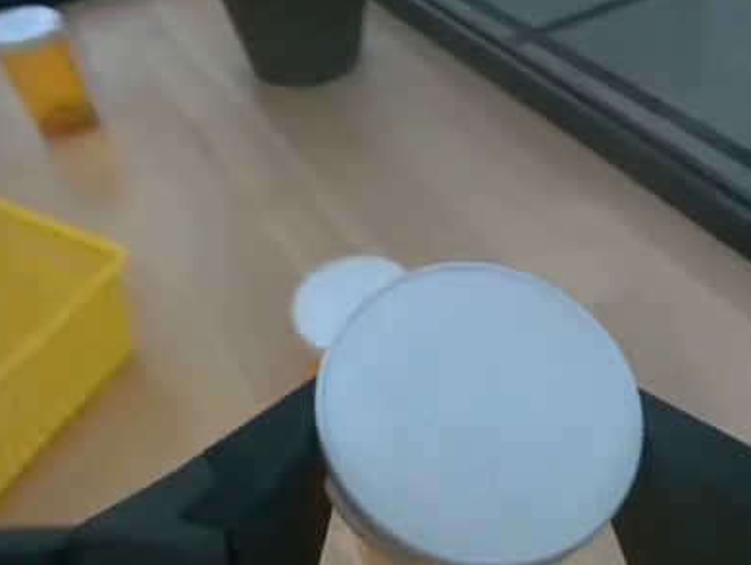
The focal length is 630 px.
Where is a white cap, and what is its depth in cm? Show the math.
Position in the image: (478, 415)
Edge pixels: (316, 417), (640, 417)
Apparent size = 640 - 316 = 324 px
Physical size ≈ 4.5 cm
Distance = focal length · physical size / apparent size = 630 · 4.5 / 324 = 8.8 cm
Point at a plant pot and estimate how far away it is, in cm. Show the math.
Position in the image: (295, 2)
Edge pixels: (235, 25), (361, 25)
Apparent size = 361 - 235 = 126 px
Physical size ≈ 8.3 cm
Distance = focal length · physical size / apparent size = 630 · 8.3 / 126 = 41.5 cm
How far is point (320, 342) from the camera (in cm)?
21.8
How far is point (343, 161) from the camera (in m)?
0.385
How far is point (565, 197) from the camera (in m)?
0.361
